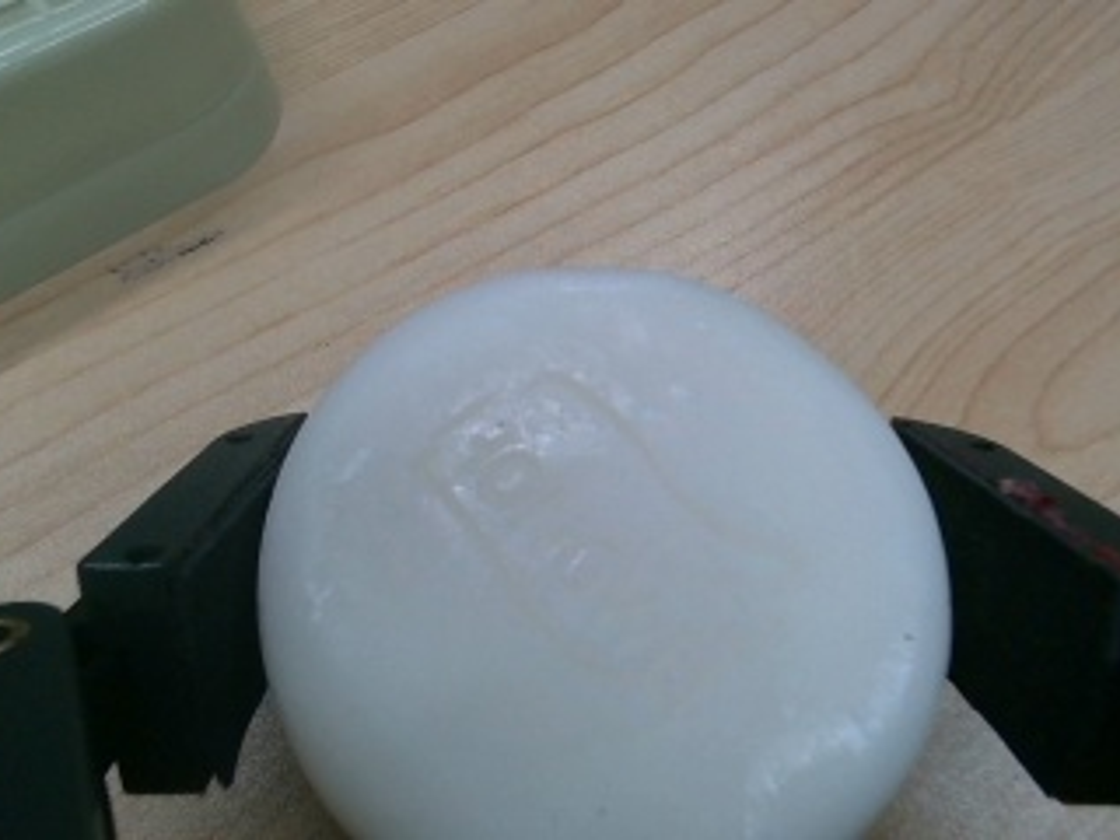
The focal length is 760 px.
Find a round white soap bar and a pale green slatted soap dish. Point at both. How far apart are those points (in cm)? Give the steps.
Round white soap bar: pixel (607, 593), depth ≈ 6.4 cm
Pale green slatted soap dish: pixel (5, 127), depth ≈ 10.5 cm
Gap in the image plane ≈ 9.7 cm
Depth gap = 10.5 − 6.4 = 4.1 cm
Straight-line distance = √(gap in the image plane² + depth gap²) = √(9.7² + 4.1²) = 10.5 cm
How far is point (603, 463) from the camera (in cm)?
6.9
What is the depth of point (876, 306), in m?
0.12
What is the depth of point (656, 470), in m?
0.07
